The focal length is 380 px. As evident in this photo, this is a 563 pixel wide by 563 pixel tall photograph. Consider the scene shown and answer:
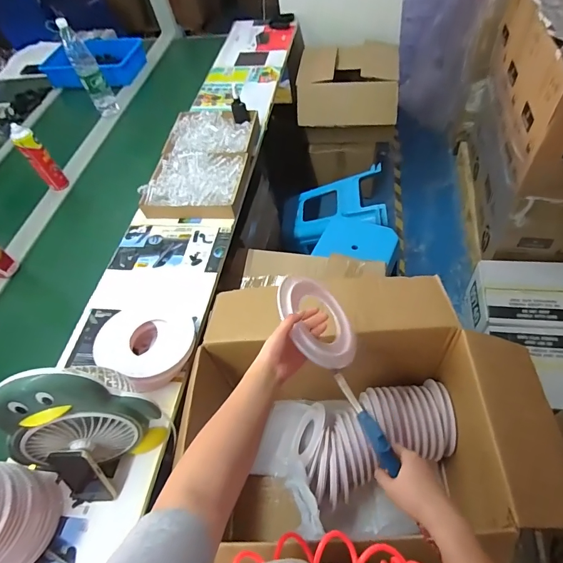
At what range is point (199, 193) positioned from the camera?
122.6 cm

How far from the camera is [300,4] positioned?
2058mm

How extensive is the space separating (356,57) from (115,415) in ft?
6.631

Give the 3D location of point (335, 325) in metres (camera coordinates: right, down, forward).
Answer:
(0.107, 0.088, 0.712)

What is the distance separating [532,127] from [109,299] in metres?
1.495

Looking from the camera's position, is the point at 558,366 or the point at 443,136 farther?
the point at 443,136

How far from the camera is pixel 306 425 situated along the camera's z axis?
1.046m

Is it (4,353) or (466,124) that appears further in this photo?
(466,124)

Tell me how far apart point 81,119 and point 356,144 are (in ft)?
4.160

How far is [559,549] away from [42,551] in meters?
1.310

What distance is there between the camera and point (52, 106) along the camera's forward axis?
1.759m

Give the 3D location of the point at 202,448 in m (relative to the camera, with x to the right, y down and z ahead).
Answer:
(-0.098, 0.213, 0.468)

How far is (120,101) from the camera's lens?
1.767 m

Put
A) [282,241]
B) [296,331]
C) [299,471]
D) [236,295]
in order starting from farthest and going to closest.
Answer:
[282,241] > [236,295] > [299,471] > [296,331]

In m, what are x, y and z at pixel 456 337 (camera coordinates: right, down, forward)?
(0.402, 0.130, 0.819)

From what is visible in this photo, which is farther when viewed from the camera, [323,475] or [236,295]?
[236,295]

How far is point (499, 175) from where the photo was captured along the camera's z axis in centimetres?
161.5

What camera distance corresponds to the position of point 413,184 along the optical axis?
2.281 m

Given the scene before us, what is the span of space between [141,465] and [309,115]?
5.531ft

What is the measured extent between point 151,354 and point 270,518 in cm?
55.5

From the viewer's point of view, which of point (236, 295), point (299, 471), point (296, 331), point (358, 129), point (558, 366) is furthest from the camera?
point (358, 129)

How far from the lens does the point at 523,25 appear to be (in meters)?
1.495

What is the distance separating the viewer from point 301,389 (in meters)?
1.159
